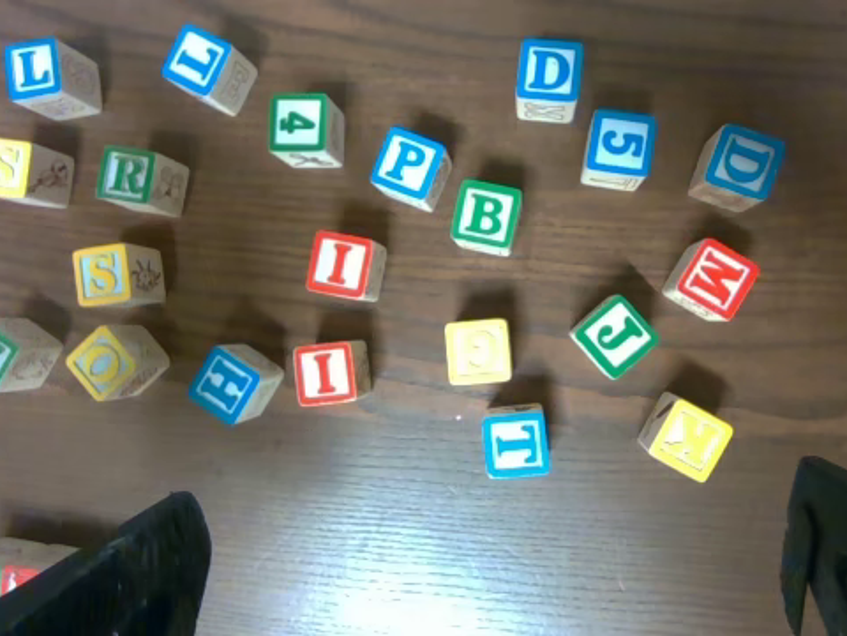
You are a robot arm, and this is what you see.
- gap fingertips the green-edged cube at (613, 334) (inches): 8
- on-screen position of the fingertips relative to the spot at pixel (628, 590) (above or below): above
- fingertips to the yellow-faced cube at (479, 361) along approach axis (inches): 7
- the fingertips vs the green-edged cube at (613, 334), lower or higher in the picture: lower
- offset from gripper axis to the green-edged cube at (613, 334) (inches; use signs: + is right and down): (2, 2)
